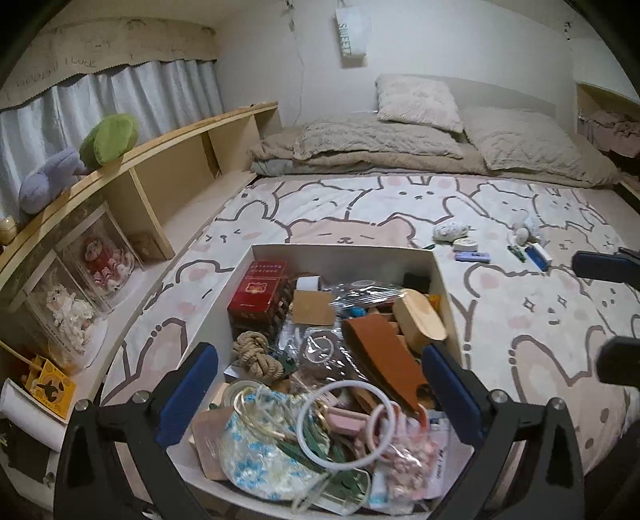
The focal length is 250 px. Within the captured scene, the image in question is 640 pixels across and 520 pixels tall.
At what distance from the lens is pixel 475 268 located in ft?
1.350

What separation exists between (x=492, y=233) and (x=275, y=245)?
1.629 ft

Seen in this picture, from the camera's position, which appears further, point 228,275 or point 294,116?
point 294,116

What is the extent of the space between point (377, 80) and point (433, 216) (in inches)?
35.71

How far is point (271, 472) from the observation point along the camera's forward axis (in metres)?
0.152

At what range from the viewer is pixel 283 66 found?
37.12 inches

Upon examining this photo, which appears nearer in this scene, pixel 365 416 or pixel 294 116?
pixel 365 416

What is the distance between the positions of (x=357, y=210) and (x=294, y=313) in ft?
1.409

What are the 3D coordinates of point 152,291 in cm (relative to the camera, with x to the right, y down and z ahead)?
(-35.7, 3.5, 44.5)

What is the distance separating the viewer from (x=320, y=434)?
0.182 metres

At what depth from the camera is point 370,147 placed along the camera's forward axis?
813 millimetres

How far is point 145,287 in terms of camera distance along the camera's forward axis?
1.498ft

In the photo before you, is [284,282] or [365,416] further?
[284,282]

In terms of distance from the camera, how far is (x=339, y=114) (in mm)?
1103

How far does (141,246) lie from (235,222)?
0.276 m

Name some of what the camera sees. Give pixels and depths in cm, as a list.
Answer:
- white box (440, 288): 26.4 cm

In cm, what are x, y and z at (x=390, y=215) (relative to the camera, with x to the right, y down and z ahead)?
(18.7, -15.4, 60.5)

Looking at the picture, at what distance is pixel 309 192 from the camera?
754 millimetres
